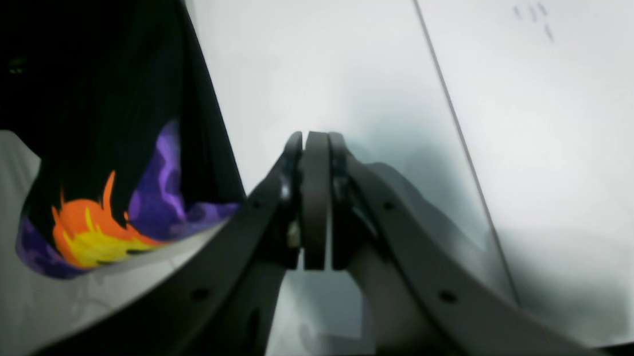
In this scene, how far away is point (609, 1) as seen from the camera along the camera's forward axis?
0.128 metres

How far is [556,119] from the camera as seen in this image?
5.43 inches

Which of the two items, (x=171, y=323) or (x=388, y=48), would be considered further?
(x=388, y=48)

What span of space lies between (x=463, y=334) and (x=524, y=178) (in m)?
0.121

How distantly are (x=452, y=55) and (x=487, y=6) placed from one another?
0.082ft

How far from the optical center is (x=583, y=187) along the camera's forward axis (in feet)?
0.445

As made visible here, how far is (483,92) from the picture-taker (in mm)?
148

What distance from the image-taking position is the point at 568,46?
0.134 metres

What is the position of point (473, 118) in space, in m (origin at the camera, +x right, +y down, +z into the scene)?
(0.075, -0.029, 0.150)

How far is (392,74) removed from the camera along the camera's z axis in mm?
165

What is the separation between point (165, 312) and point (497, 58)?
163 millimetres

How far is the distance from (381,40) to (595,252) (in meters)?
0.139

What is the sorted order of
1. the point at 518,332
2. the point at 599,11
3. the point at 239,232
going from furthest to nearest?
the point at 599,11 > the point at 239,232 > the point at 518,332

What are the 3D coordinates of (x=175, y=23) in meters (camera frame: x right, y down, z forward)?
(-0.094, -0.102, 0.211)

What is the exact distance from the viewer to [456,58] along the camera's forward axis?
152mm

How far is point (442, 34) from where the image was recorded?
0.505 ft

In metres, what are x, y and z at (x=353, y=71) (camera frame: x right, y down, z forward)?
(0.020, -0.058, 0.173)

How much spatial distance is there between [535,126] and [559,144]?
0.013 metres

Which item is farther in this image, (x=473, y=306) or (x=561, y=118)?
(x=561, y=118)

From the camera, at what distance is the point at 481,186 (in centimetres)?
14.3

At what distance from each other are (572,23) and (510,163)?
6.4 cm

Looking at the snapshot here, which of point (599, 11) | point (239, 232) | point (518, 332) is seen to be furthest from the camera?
point (599, 11)

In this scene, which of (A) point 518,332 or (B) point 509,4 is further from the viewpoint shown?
(B) point 509,4
